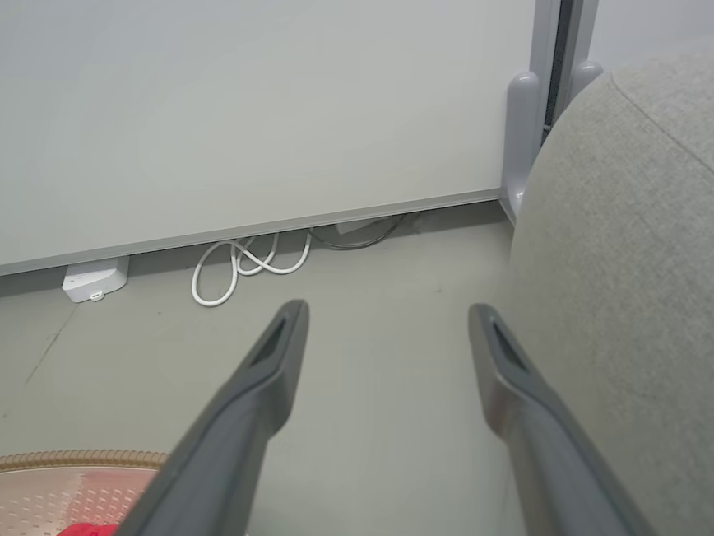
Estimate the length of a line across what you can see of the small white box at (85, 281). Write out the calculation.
True size ~ 10.1 cm
Endpoints: (62, 285), (126, 276)
Size in the image = sqrt((126 - 62)**2 + (285 - 276)**2) = 65 px
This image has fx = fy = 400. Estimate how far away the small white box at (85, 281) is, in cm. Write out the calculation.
Distance = focal length * true size / size in the image = 400 * 10.1 / 65 = 62.2 cm
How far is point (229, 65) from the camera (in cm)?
45.6
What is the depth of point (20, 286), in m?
0.715
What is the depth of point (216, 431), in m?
0.069
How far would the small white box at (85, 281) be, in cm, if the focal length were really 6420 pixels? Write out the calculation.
Distance = focal length * true size / size in the image = 6420 * 10.1 / 65 = 997.6 cm
